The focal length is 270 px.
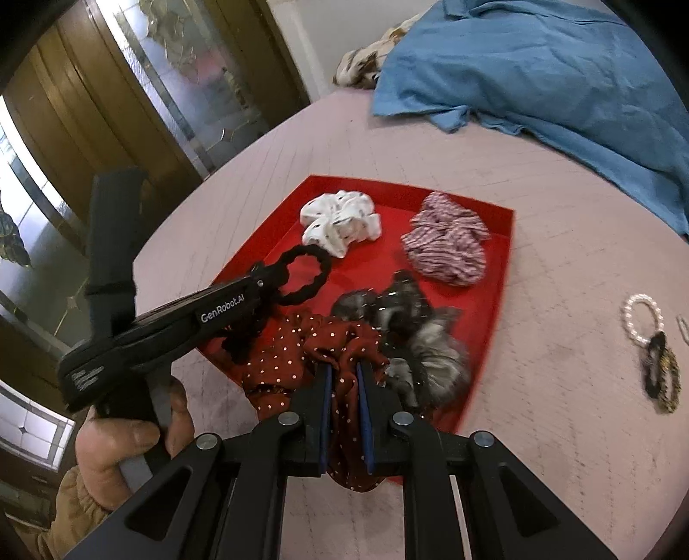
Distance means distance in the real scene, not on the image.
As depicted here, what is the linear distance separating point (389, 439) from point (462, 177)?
12.60 inches

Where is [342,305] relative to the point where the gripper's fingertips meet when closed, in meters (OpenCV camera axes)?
(0.000, -0.031, 0.046)

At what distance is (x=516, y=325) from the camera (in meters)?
0.174

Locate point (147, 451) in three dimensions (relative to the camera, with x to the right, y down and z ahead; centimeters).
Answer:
(-10.4, 8.3, 9.6)

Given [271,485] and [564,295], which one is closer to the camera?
[271,485]

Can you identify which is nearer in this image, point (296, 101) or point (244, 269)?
point (244, 269)

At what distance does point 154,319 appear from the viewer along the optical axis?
0.087 metres

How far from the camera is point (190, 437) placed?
4.85 inches

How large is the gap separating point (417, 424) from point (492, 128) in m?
0.504

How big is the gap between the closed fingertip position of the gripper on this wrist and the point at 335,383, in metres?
0.022

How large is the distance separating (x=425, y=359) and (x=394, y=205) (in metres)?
0.182

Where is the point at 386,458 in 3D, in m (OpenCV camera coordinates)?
(0.013, 0.045, 0.063)

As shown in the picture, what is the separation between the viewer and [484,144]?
1.042 ft

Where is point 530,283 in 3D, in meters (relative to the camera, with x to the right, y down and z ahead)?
(0.166, -0.012, 0.187)

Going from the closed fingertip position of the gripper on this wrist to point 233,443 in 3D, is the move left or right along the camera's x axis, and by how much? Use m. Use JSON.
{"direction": "left", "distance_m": 0.034}

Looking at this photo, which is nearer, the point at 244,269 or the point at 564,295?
the point at 564,295

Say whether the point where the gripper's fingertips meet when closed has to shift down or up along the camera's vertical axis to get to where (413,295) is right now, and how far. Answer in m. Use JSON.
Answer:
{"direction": "up", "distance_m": 0.037}

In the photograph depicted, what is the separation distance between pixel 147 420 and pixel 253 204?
0.339m

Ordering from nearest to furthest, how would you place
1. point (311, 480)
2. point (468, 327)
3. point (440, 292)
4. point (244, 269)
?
point (311, 480) → point (468, 327) → point (440, 292) → point (244, 269)

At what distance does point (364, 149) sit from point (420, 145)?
0.296 ft

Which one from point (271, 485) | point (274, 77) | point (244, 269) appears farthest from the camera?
point (274, 77)

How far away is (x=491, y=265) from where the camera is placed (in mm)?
203

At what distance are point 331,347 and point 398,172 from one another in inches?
11.25

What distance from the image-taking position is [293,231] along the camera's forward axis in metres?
0.293

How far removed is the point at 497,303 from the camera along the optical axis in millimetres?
166

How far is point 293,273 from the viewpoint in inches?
10.08

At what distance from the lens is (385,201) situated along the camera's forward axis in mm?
271
